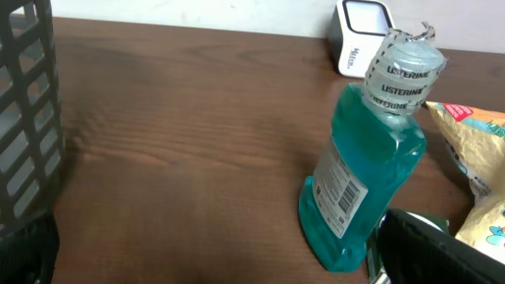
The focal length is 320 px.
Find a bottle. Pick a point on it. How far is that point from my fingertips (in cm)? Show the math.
Where the fingertips would meet: at (218, 227), depth ≈ 9.5 cm
Bottle: at (372, 153), depth ≈ 18.6 cm
Forward = object depth − fingertip depth = 18.6 − 9.5 = 9.1 cm
Right of the fingertips ≈ 8.9 cm
Down from the fingertips ≈ -1.1 cm
Distance = √(forward² + right² + down²) = √(9.1² + 8.9² + (-1.1)²) = 12.8 cm
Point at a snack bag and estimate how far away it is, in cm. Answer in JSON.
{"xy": [487, 135], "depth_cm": 29.9}
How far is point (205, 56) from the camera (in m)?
0.503
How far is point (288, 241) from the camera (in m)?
0.265
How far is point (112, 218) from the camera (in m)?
0.267
